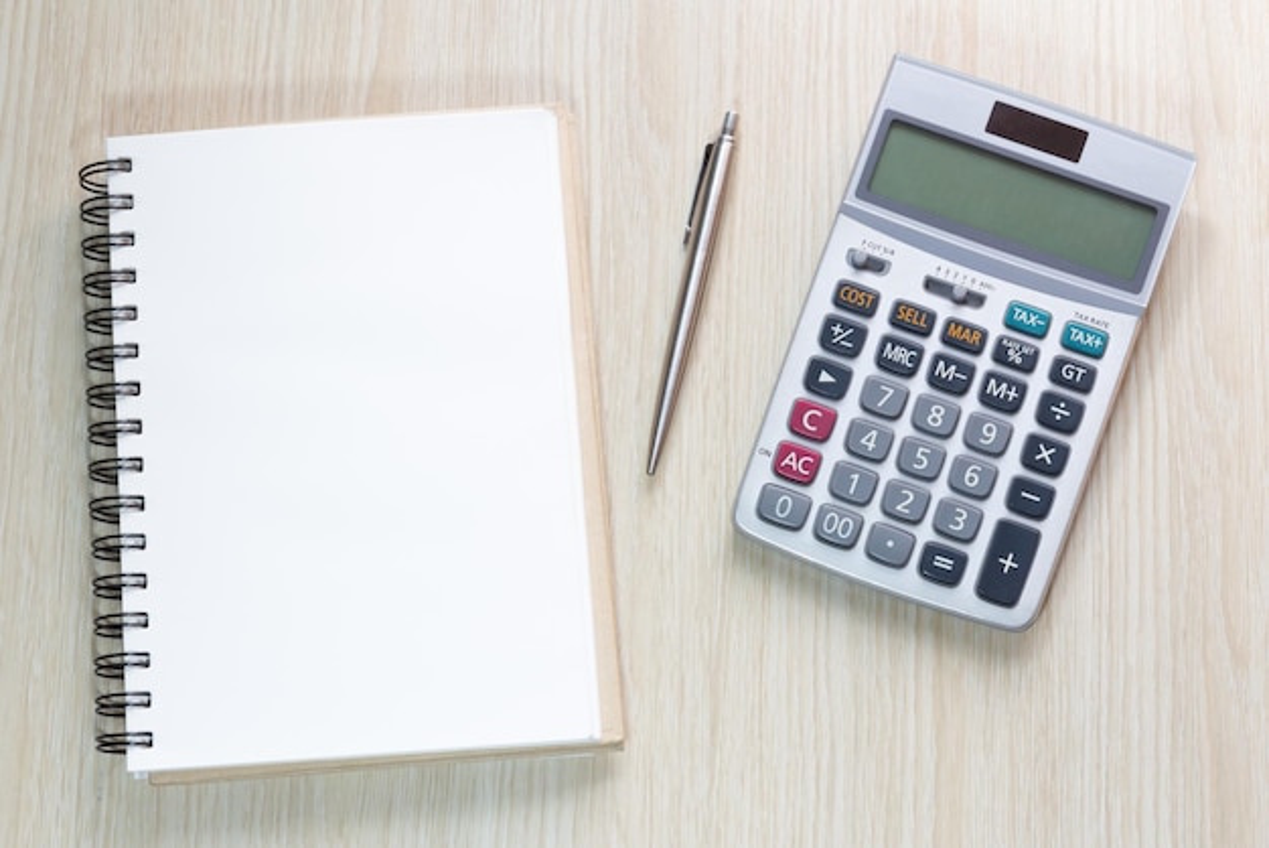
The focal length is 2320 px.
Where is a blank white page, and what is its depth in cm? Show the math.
Position in the image: (357, 445)
Endpoints: (345, 122), (369, 755)
Size in the image = sqrt((369 - 345)**2 + (755 - 122)**2) = 633 px
True size ~ 21.7 cm
Depth = focal length * true size / size in the image = 2320 * 21.7 / 633 = 79.5 cm
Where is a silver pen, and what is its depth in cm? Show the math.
Position in the image: (694, 274)
Endpoints: (653, 473), (730, 112)
Size in the image = sqrt((730 - 653)**2 + (473 - 112)**2) = 369 px
True size ~ 12.8 cm
Depth = focal length * true size / size in the image = 2320 * 12.8 / 369 = 80.5 cm
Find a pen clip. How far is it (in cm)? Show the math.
Position in the image: (698, 193)
Endpoints: (684, 246), (712, 143)
Size in the image = sqrt((712 - 684)**2 + (246 - 143)**2) = 107 px
True size ~ 3.8 cm
Depth = focal length * true size / size in the image = 2320 * 3.8 / 107 = 82.4 cm
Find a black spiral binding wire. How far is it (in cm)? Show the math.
Position in the image: (112, 439)
Endpoints: (100, 163), (124, 751)
Size in the image = sqrt((124 - 100)**2 + (751 - 163)**2) = 588 px
True size ~ 20.4 cm
Depth = focal length * true size / size in the image = 2320 * 20.4 / 588 = 80.5 cm
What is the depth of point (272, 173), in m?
0.807
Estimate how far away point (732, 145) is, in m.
0.810
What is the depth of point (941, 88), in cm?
79.6
